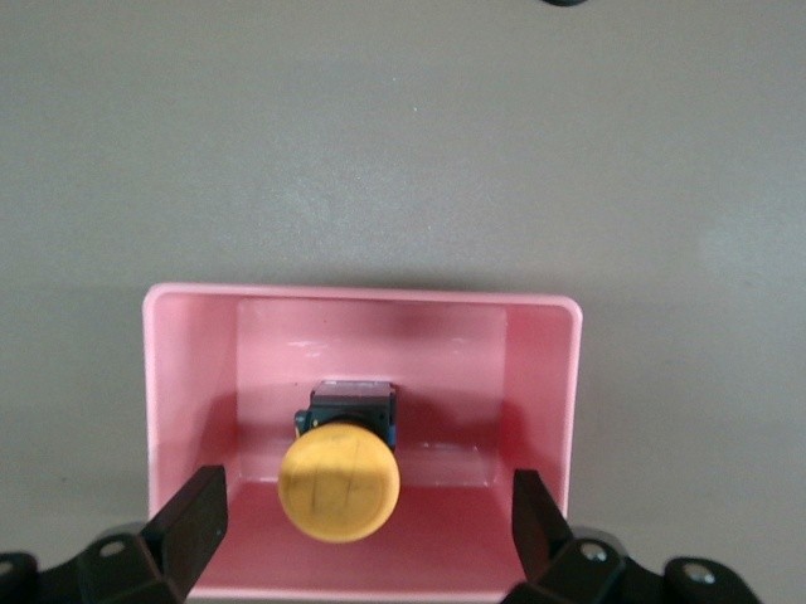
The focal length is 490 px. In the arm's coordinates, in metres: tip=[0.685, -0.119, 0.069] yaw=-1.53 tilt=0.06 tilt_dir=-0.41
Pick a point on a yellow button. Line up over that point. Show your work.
Yellow button: at (339, 480)
Spot straight below the gripper: (374, 481)
Gap right in the picture: about -0.010 m
Gap up in the picture: about 0.005 m
Picture right, in the arm's axes = (cos(yaw), sin(yaw)) = (cos(-1.53), sin(-1.53)) = (0.041, -0.999)
Picture up, in the arm's axes = (-sin(yaw), cos(yaw)) = (0.999, 0.041)
Move = gap right * picture right + gap up * picture up = -0.010 * (0.041, -0.999) + 0.005 * (0.999, 0.041) = (0.005, 0.010) m
Goal = tip + move = (0.685, -0.119) + (0.005, 0.010) = (0.690, -0.109) m
Length of the move = sqrt(0.005^2 + 0.010^2) = 0.011 m
Lined up before moving (within 0.02 m)? 0.011 < 0.02, so yes
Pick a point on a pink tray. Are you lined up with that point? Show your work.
Pink tray: at (365, 296)
Spot straight below the gripper: (374, 481)
Gap right in the picture: about -0.001 m
Gap up in the picture: about 0.062 m
Picture right, in the arm's axes = (cos(yaw), sin(yaw)) = (cos(-1.53), sin(-1.53)) = (0.041, -0.999)
Picture up, in the arm's axes = (-sin(yaw), cos(yaw)) = (0.999, 0.041)
Move = gap right * picture right + gap up * picture up = -0.001 * (0.041, -0.999) + 0.062 * (0.999, 0.041) = (0.062, 0.004) m
Goal = tip + move = (0.685, -0.119) + (0.062, 0.004) = (0.747, -0.115) m
Length of the move = sqrt(0.062^2 + 0.004^2) = 0.062 m
Lined up (within 0.02 m)? 0.062 >= 0.02, so no
